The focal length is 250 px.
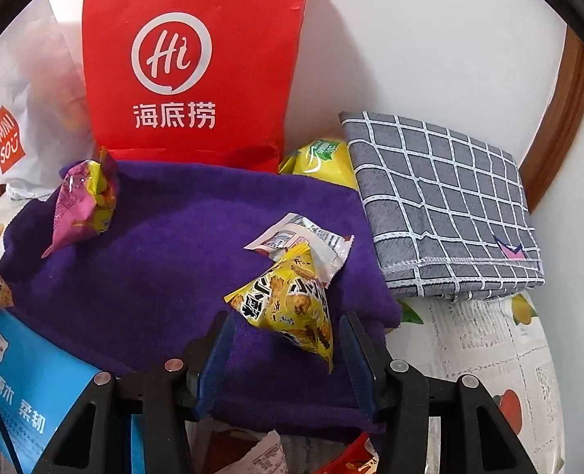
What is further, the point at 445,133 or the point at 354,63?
the point at 445,133

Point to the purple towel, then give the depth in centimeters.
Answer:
[151, 261], 18.6 centimeters

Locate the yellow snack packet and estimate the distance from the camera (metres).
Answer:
(288, 302), 0.122 metres

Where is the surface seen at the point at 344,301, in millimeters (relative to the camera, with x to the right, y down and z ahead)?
(38, 46, 173)

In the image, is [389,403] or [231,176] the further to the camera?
[231,176]

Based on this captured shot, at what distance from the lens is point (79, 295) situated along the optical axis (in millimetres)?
147

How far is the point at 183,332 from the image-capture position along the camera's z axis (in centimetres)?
15.1

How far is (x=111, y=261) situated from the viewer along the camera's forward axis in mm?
177

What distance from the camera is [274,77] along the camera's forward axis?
0.612 feet

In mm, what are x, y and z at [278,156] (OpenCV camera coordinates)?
(-13, -84, 251)

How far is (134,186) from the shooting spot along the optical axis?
23.7 centimetres

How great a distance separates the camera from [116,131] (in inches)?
8.35

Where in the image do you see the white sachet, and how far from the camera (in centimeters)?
[302, 237], 20.4 centimeters

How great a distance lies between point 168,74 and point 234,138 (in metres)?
0.094

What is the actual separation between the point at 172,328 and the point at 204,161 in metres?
0.168

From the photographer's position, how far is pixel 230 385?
13.1cm

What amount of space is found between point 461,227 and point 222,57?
296 millimetres

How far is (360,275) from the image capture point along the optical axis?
6.99 inches

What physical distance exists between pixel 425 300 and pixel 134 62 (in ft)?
1.161

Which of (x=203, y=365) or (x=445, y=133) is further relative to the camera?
(x=445, y=133)
